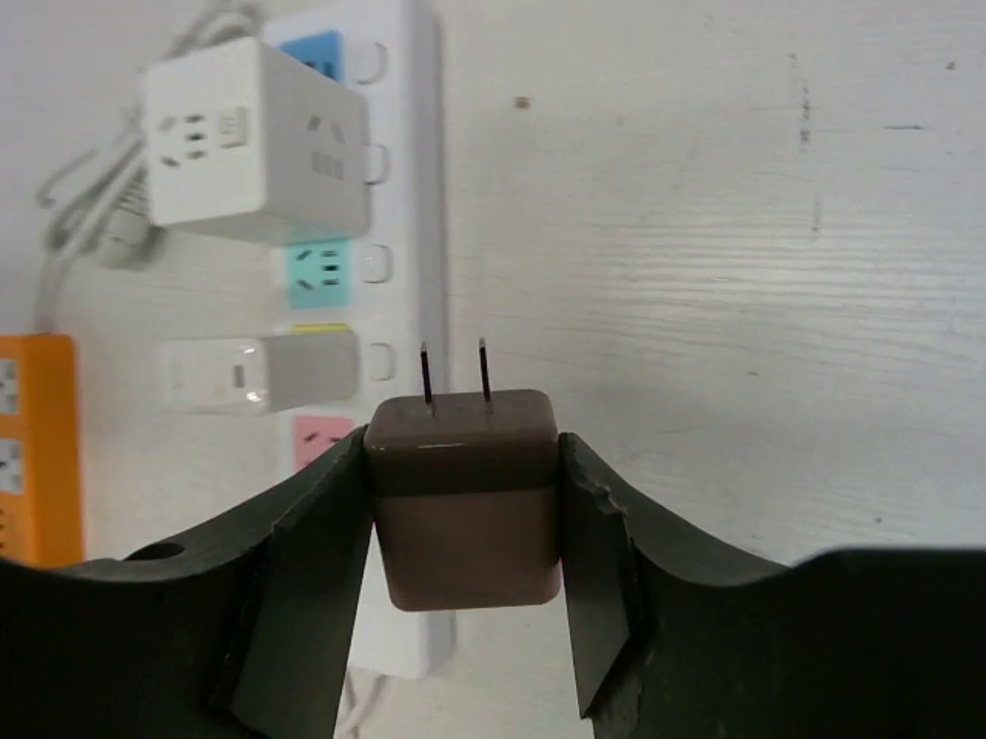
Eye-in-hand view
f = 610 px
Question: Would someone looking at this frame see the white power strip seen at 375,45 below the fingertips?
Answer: No.

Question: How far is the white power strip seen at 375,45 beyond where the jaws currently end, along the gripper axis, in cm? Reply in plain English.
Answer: Roughly 18.2 cm.

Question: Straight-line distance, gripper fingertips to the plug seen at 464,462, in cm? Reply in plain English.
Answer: About 2.7 cm from the plug seen at 464,462.

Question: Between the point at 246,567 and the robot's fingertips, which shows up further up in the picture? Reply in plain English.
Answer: The robot's fingertips are further up in the picture.

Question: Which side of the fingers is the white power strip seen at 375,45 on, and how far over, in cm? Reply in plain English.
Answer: I'd say 4.4 cm left.

